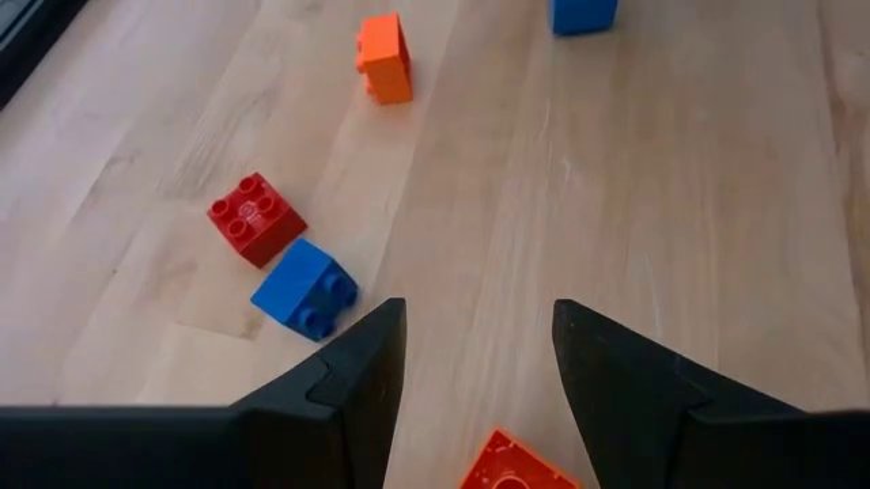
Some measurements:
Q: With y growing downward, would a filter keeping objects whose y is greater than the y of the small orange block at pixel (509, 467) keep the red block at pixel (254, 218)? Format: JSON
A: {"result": "no"}
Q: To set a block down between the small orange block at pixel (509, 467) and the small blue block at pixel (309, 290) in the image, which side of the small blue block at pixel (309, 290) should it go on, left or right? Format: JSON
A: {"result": "right"}
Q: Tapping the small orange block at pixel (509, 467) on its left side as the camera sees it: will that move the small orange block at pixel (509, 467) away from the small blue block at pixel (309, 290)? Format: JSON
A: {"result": "yes"}
